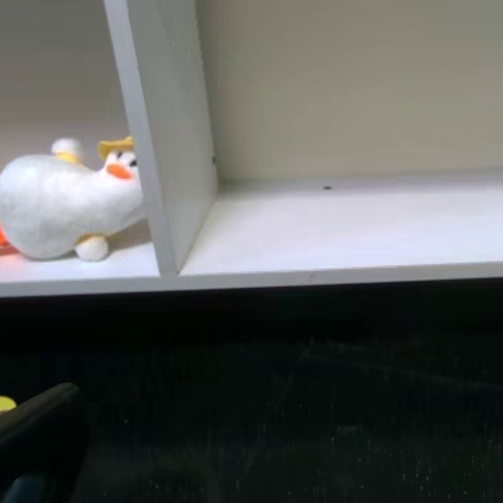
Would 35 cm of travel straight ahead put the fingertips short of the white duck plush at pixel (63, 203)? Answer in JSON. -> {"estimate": false}
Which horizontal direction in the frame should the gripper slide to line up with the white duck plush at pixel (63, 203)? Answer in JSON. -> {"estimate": "left"}
